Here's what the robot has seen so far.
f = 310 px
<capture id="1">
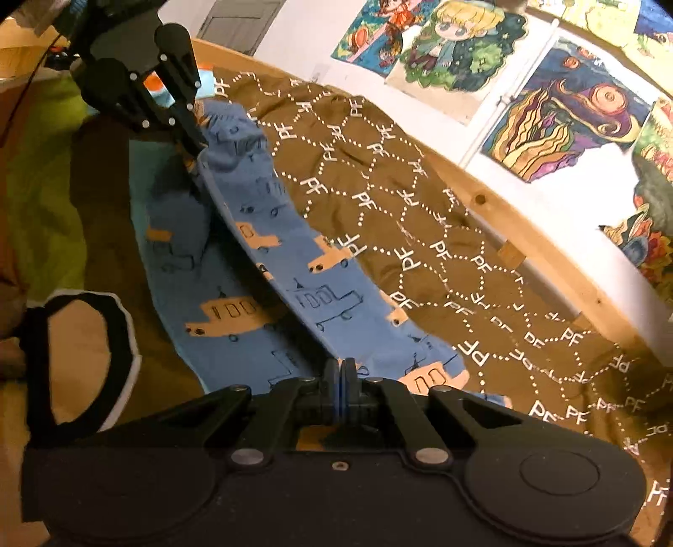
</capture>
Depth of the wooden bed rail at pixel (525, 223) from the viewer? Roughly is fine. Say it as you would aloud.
Four hundred eighty millimetres
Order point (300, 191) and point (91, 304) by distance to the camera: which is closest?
Point (91, 304)
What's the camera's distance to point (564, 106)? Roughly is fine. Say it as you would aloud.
Four hundred thirty millimetres
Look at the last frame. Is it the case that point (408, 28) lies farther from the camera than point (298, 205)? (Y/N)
Y
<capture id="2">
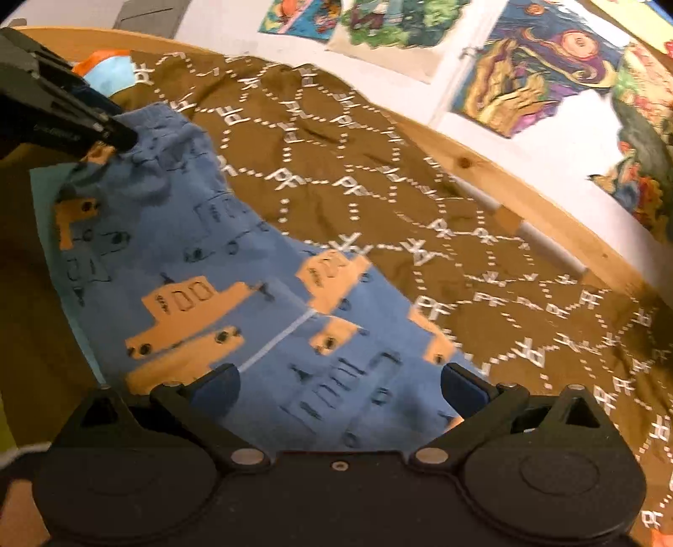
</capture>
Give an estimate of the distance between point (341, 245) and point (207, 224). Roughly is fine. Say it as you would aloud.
One hundred thirty millimetres
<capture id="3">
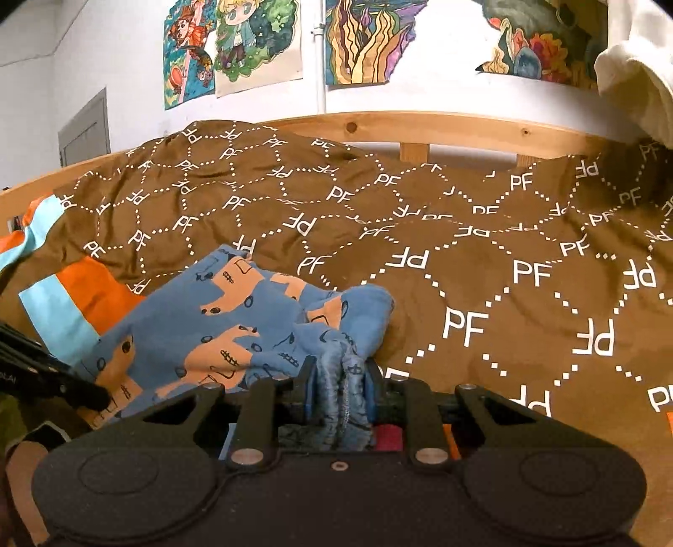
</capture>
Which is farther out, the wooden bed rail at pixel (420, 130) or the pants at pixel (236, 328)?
The wooden bed rail
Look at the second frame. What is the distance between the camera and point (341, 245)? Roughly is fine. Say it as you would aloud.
Three hundred millimetres
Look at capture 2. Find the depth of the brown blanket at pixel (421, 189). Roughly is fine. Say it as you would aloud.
Four hundred sixteen millimetres
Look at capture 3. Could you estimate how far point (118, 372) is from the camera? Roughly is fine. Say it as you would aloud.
One hundred eighty-three millimetres
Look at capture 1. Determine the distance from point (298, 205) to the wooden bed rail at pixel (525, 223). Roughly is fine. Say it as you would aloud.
Three hundred ninety-two millimetres
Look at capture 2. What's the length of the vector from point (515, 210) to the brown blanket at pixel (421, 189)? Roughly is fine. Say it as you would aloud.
One hundred seventy-four millimetres
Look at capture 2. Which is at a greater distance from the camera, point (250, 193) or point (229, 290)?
Point (250, 193)
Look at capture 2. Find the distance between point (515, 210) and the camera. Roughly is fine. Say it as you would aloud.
Four hundred forty-five millimetres
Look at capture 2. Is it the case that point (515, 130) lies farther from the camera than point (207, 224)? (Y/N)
Y
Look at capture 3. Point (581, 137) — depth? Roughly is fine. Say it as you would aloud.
Three hundred twenty-four millimetres
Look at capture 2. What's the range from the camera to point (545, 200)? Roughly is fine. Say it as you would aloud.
Four hundred fifteen millimetres
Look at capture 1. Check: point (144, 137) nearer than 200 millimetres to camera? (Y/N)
N
